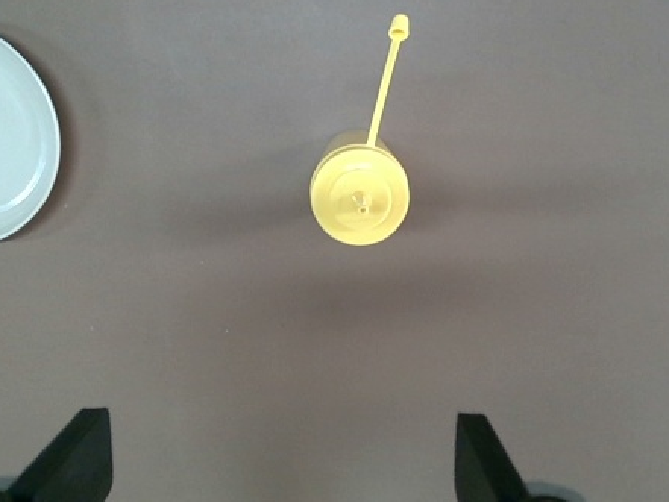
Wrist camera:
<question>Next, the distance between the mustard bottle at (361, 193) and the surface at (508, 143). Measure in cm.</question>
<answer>21.8</answer>
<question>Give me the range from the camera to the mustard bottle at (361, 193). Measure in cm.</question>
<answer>35.5</answer>
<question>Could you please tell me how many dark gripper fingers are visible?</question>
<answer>Two gripper fingers</answer>
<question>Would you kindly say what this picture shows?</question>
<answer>It shows an overhead view of a few items on a plain surface, with parts of a gripper in the frame.</answer>
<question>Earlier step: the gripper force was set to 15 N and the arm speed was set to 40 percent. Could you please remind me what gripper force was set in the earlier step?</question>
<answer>The gripper force was set to 15 N.</answer>
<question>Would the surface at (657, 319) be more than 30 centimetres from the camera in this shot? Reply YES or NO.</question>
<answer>YES.</answer>
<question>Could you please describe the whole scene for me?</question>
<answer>A plain grey-brown surface is seen from above, with a yellow container near the top that has a round lid and a thin strap ending in a small cap. Part of a pale, round plate-like object shows at the left edge. Two dark gripper fingers reach in from the bottom corners.</answer>
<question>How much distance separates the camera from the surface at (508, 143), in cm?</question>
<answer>51.3</answer>
